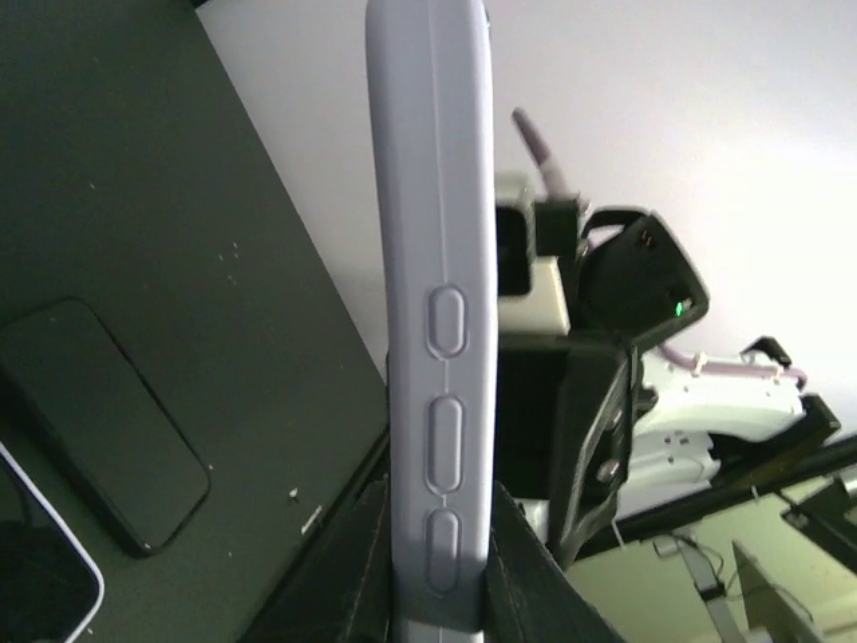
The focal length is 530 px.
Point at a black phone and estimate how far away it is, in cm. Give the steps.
Pixel: (102, 427)
Opposite edges: (19, 319), (177, 532)
Size in pixels = √((177 - 19)² + (532 - 319)²) = 265 px
Actual size ≈ 15.0 cm
Distance from the camera = focal length · actual size / size in pixels = 530 · 15.0 / 265 = 30.0 cm
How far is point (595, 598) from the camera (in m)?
2.807
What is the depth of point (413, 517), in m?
0.062
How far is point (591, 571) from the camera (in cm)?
278.5
